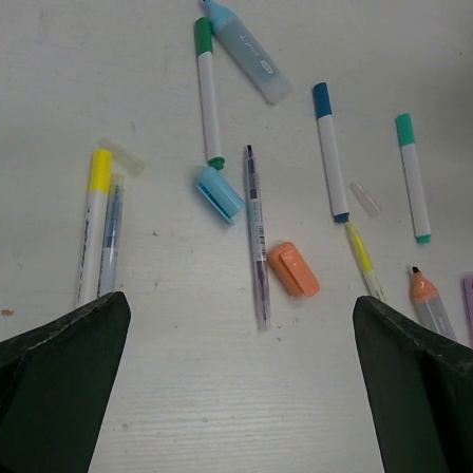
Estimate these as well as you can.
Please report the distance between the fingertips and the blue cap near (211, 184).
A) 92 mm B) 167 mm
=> B
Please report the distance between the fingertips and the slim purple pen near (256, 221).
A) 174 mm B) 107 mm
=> A
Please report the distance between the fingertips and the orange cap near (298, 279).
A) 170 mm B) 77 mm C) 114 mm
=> A
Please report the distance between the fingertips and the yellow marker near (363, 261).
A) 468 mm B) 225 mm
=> B
